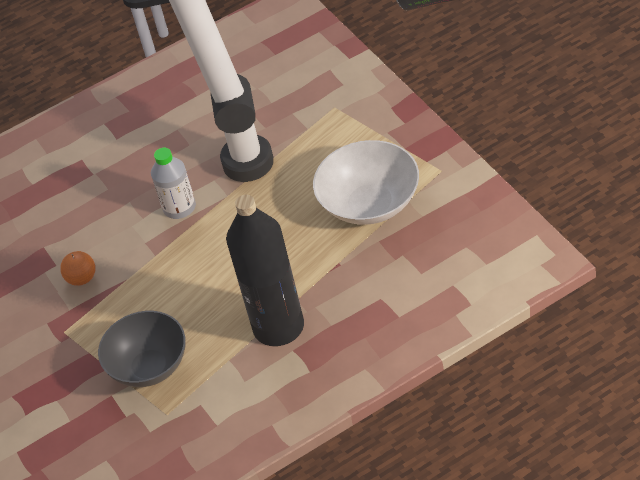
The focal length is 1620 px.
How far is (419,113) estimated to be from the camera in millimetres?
2976

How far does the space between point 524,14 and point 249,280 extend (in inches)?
80.28

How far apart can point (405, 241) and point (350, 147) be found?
210 mm

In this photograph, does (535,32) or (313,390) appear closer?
(313,390)

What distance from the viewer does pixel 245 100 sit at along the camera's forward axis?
110.23 inches

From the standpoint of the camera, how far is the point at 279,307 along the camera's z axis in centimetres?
260.2

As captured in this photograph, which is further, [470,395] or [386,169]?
[470,395]

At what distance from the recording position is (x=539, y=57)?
13.913ft

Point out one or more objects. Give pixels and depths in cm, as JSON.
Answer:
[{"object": "bowl", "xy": [366, 181], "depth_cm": 287.7}]

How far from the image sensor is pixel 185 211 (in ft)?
9.464

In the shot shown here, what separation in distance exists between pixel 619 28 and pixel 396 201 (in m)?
1.651

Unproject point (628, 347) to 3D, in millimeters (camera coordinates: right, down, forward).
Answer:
(687, 240, 3603)

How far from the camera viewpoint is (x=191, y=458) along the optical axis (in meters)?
2.555

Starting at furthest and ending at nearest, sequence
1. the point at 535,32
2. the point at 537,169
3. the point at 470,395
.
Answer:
the point at 535,32 > the point at 537,169 > the point at 470,395

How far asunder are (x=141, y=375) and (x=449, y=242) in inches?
22.40

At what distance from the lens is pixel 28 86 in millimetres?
4460

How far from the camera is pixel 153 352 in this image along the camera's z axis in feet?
8.852

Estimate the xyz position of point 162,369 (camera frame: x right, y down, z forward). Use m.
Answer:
(-0.260, 0.214, 2.672)
